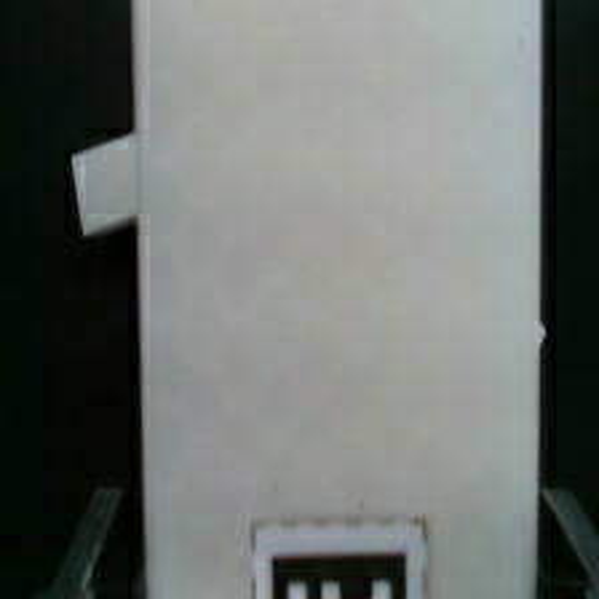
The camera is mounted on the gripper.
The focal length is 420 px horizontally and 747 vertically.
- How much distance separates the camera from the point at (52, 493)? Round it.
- 9 inches
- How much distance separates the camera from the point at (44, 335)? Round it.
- 9 inches
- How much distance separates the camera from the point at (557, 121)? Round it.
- 10 inches
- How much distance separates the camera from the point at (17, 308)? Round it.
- 9 inches
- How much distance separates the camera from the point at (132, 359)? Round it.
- 9 inches
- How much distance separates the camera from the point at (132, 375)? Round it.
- 9 inches
